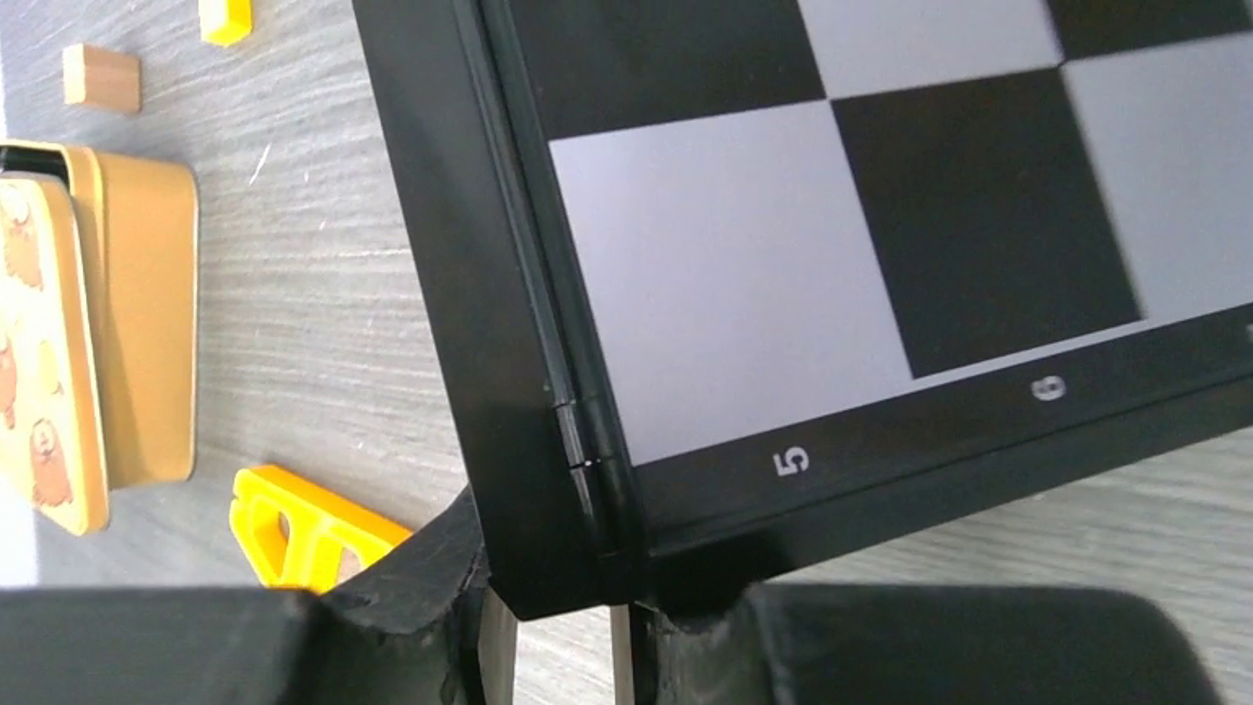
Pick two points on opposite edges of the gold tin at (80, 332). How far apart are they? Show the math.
Physical span ~ 19.6 cm
Edge pixels: (78, 533), (82, 149)
Span in pixels = sqrt((82 - 78)**2 + (533 - 149)**2) = 384 px
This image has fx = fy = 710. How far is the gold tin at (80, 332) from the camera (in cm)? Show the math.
Distance = focal length * physical span / span in pixels = 710 * 19.6 / 384 = 36.2 cm
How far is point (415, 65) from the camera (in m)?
0.089
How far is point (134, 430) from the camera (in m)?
0.377
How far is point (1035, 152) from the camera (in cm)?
10.0
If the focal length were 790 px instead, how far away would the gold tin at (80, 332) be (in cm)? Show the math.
Distance = focal length * physical span / span in pixels = 790 * 19.6 / 384 = 40.3 cm
